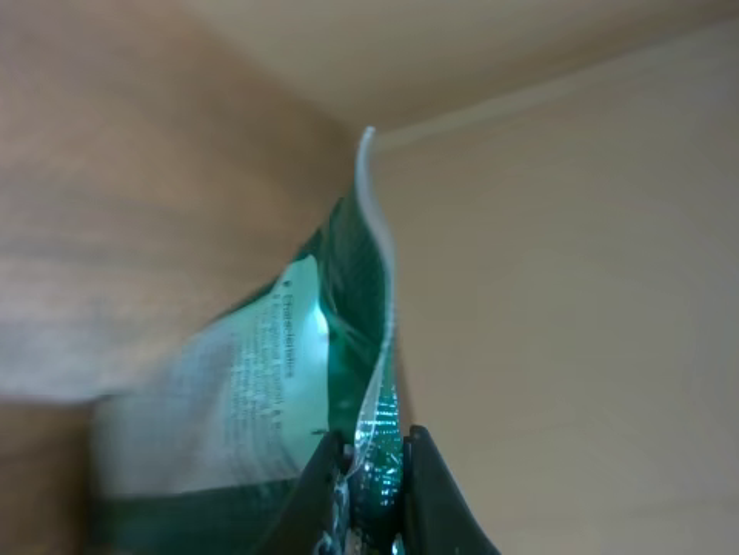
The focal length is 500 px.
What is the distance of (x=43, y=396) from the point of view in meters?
0.272

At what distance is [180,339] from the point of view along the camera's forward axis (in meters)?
0.380

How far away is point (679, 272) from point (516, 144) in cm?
28.2

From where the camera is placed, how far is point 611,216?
0.678 metres

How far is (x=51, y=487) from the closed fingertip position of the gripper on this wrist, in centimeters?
25.0

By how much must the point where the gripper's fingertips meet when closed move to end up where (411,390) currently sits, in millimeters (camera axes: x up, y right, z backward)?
(-140, 64, -671)

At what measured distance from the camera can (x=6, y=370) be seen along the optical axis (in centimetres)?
25.8

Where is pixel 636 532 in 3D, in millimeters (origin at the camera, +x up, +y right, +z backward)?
(-343, 360, -658)

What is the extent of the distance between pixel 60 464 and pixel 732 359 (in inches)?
28.57

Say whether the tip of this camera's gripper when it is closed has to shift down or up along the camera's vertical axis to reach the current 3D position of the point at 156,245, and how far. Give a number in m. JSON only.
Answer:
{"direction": "up", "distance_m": 0.058}

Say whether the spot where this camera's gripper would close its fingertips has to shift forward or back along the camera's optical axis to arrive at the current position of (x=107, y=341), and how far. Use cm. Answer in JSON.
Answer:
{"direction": "forward", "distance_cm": 22.3}

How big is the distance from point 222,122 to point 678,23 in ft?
1.914

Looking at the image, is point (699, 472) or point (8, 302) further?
point (699, 472)

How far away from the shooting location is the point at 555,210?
705 millimetres

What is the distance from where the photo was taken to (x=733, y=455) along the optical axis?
0.624 metres

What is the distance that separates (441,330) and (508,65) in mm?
384

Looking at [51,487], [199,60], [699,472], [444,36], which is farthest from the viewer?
[699,472]

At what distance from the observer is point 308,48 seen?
1.829 feet

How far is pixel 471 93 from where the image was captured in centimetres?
72.2

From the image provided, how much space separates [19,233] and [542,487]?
68.6 centimetres

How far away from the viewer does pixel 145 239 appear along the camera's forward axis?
37.1 centimetres

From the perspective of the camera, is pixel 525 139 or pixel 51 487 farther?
pixel 525 139

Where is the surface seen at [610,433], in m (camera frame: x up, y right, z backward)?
(-0.213, 0.329, -0.670)

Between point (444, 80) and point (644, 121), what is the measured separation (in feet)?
0.912

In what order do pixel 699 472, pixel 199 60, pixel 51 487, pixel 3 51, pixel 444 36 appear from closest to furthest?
pixel 51 487, pixel 3 51, pixel 199 60, pixel 444 36, pixel 699 472

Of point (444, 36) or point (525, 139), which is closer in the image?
point (444, 36)

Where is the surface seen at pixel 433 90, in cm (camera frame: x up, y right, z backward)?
(26.1, 8.9, -69.5)
